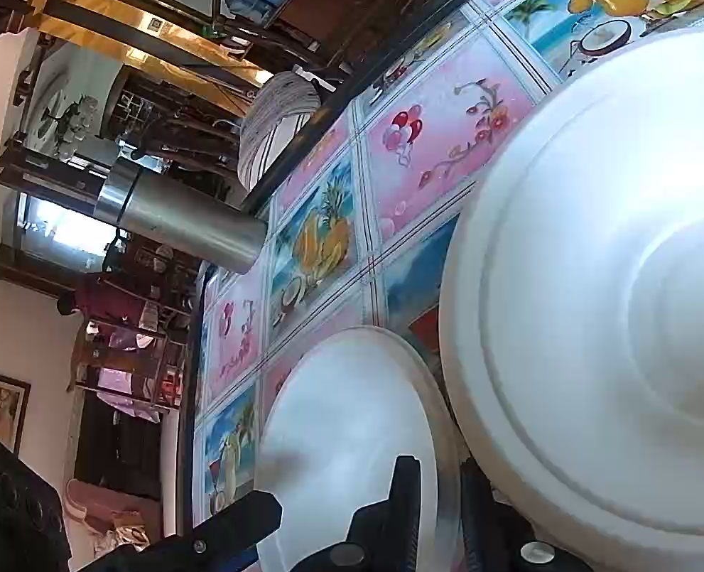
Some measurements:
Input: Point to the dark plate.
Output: I'd need a view that shows the dark plate, and this one doesn't.
